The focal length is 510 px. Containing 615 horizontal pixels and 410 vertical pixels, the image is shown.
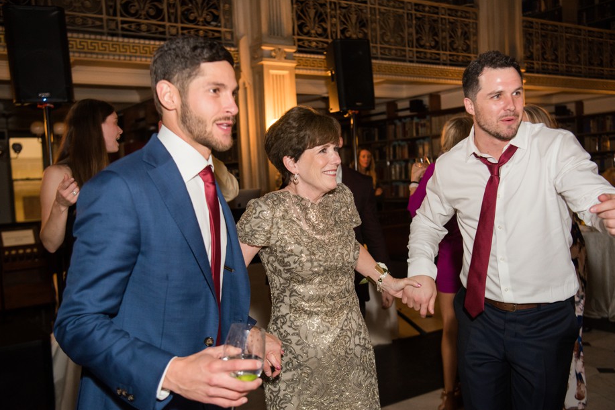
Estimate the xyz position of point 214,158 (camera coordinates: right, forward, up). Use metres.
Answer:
(-0.48, 2.67, 0.24)

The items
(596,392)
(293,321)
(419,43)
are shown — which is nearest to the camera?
(293,321)

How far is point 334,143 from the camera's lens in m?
2.20

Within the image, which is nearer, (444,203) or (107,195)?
(107,195)

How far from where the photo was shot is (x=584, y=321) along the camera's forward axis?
526 cm

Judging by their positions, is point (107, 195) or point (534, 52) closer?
point (107, 195)

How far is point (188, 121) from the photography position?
1267mm

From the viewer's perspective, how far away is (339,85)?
6716 mm

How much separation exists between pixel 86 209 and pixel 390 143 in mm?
10478

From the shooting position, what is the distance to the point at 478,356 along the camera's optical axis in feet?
6.51

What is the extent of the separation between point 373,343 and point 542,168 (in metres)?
3.14

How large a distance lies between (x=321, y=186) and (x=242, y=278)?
78cm

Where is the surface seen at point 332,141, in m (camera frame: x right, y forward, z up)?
(0.11, 2.19, 0.27)

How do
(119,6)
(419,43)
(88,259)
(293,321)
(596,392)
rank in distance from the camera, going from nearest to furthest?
(88,259), (293,321), (596,392), (119,6), (419,43)

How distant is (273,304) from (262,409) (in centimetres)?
171

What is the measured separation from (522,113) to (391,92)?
9088 millimetres

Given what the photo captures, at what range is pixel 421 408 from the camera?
3422mm

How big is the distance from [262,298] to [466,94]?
2.65 meters

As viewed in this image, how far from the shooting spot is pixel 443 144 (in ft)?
10.3

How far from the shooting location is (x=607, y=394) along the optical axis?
11.5 ft

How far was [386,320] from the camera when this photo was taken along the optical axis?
15.5ft

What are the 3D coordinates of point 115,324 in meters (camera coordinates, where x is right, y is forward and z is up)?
(-0.43, 1.15, -0.27)
